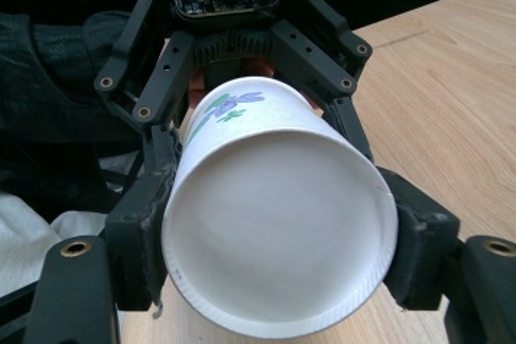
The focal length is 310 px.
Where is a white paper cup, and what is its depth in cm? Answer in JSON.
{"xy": [281, 223], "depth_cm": 7.3}
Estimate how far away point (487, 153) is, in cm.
25.2
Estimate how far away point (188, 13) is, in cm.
14.4
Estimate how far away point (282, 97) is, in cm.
9.5
